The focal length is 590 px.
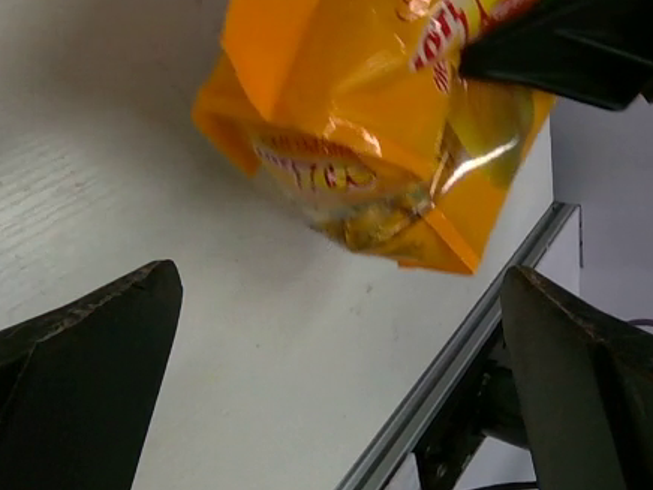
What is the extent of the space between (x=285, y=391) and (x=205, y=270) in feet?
0.31

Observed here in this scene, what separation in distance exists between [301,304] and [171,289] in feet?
0.59

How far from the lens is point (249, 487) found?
318 millimetres

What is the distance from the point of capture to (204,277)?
0.887ft

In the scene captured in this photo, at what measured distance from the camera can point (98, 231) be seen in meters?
0.23

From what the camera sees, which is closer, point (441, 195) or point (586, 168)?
point (441, 195)

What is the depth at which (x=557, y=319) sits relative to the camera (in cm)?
10.7

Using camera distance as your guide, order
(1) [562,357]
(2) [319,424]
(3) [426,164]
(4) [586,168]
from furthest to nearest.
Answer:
1. (4) [586,168]
2. (2) [319,424]
3. (3) [426,164]
4. (1) [562,357]

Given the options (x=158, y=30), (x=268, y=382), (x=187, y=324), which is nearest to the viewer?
(x=158, y=30)

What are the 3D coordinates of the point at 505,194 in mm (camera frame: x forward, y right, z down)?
(243, 75, -21)

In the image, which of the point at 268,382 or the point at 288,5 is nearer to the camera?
the point at 288,5

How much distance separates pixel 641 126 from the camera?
59.4cm

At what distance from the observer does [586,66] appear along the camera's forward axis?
220 millimetres

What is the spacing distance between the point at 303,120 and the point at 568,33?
11.3 centimetres

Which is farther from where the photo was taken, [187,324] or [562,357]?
[187,324]

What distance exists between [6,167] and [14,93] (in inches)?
0.95

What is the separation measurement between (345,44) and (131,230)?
0.405 ft

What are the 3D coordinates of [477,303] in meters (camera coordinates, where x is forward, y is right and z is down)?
(0.515, 0.133, 0.051)

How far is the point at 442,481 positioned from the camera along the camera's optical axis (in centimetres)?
49.2

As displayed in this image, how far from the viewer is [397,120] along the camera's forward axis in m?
0.17

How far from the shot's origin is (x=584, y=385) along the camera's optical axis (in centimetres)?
9.4

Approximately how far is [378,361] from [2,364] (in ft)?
1.09

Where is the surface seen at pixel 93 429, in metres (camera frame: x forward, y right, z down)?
(0.109, -0.042, 0.033)
